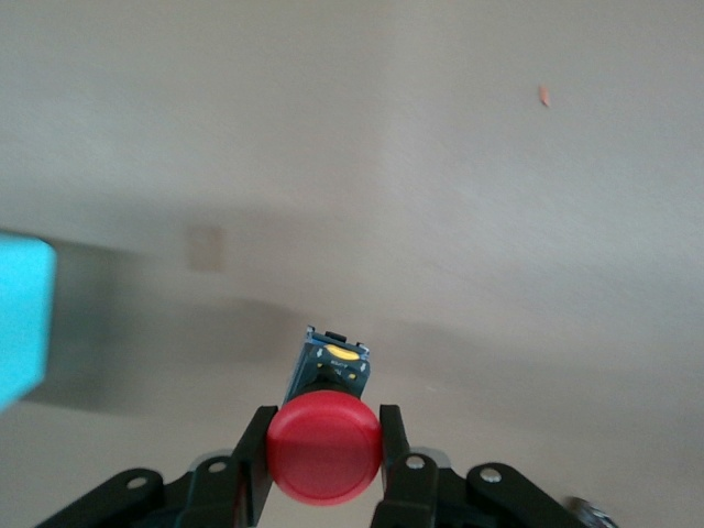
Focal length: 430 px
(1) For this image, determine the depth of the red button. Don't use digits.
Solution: thirteen centimetres
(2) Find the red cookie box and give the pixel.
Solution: not in the image
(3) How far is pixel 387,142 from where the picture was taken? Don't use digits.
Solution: twenty-six centimetres
